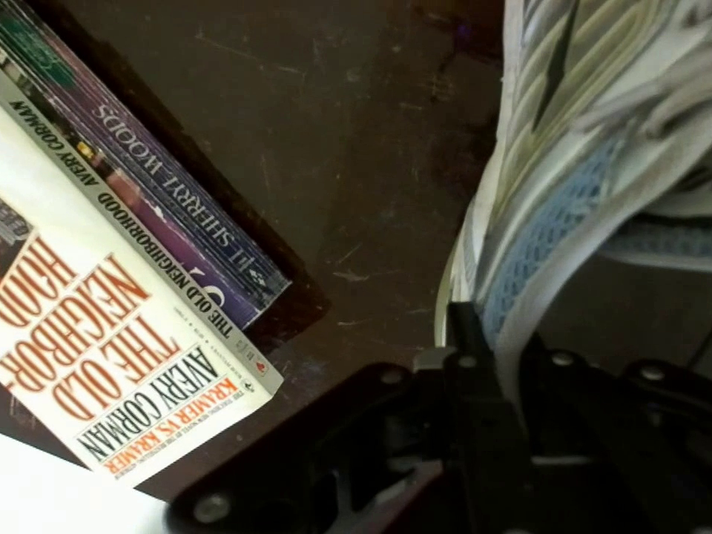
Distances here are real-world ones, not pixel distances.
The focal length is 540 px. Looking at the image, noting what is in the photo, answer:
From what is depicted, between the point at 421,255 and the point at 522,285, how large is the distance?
0.363ft

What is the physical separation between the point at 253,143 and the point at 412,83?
7.4 cm

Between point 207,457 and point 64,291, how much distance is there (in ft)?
0.457

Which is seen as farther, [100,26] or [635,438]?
[100,26]

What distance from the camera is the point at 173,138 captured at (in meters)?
0.247

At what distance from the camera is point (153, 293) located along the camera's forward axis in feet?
0.731

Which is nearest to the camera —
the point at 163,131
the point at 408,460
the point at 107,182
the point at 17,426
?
the point at 408,460

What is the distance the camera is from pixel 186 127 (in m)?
0.244

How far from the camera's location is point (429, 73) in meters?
0.207

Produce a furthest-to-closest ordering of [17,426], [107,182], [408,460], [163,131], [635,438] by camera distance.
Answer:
[17,426] → [163,131] → [107,182] → [408,460] → [635,438]

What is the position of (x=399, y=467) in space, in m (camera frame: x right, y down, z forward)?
(0.010, 0.045, 0.122)

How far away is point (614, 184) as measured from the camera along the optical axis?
10.8cm

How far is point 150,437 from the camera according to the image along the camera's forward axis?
0.251m

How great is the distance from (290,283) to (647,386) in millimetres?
175

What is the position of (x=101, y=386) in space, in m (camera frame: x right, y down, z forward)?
(-0.111, 0.053, 0.246)

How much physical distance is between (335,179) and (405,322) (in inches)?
2.87

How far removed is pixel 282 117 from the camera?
23.0 cm

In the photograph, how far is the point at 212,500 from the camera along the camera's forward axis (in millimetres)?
86

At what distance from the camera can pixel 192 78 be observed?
23.4 centimetres

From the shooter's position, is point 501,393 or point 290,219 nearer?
point 501,393

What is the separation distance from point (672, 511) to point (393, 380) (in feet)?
0.192

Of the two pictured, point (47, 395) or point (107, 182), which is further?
point (47, 395)

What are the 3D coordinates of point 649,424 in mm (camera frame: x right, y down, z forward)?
(52, 28, 94)
